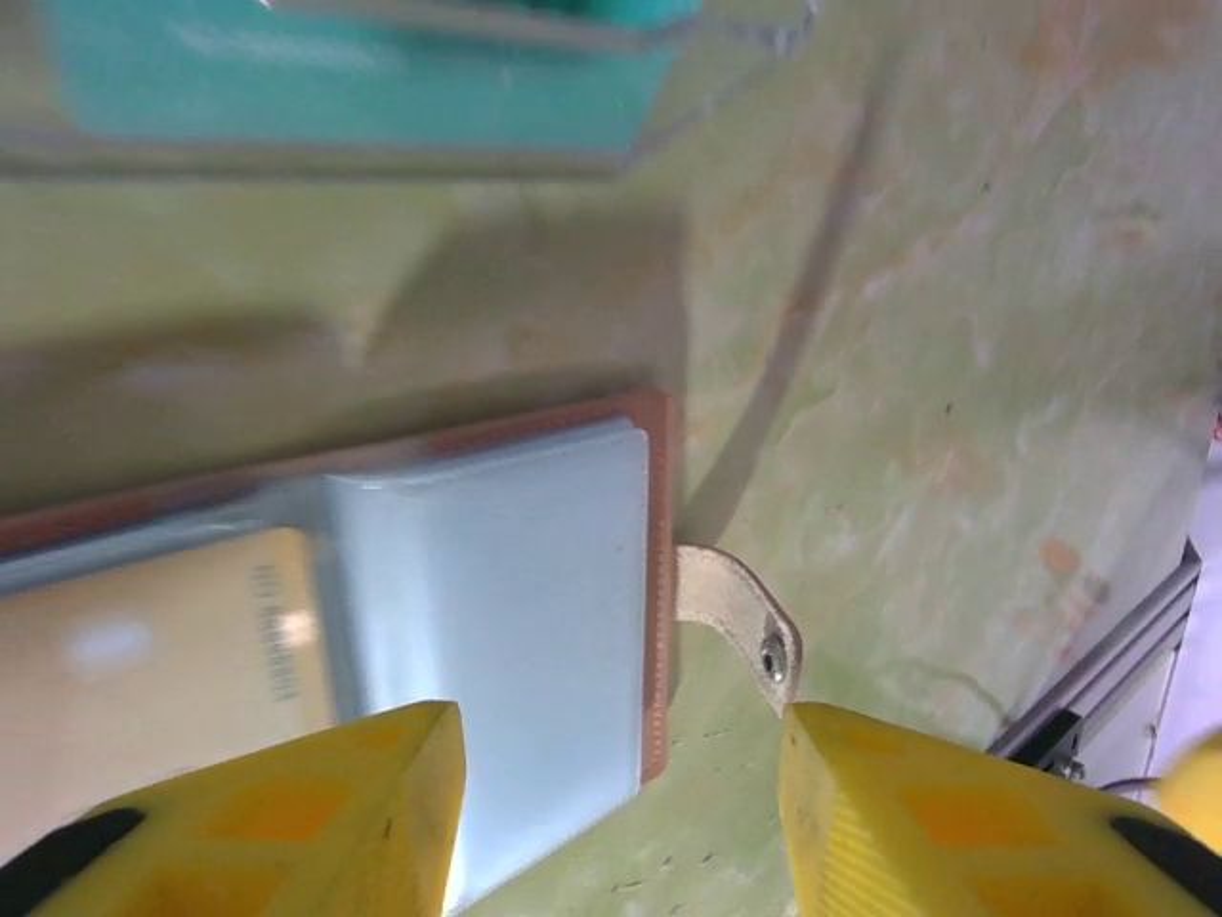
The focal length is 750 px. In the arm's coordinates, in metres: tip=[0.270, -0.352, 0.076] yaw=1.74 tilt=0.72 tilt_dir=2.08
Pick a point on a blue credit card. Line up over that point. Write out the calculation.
Blue credit card: at (235, 71)
Spot straight below the gripper: (442, 565)
Offset right in the picture ≈ -0.025 m
Offset up in the picture ≈ 0.075 m
Picture right, in the arm's axes = (cos(yaw), sin(yaw)) = (cos(1.74), sin(1.74)) = (-0.168, 0.986)
Picture up, in the arm's axes = (-sin(yaw), cos(yaw)) = (-0.986, -0.168)
Move = offset right × picture right + offset up × picture up = -0.025 × (-0.168, 0.986) + 0.075 × (-0.986, -0.168) = (-0.070, -0.037) m
New position = tip + move = (0.270, -0.352) + (-0.070, -0.037) = (0.200, -0.389) m
Length of the move = √((-0.070)² + (-0.037)²) = 0.079 m
Already lined up (within 0.02 m)? 0.079 ≥ 0.02, so no
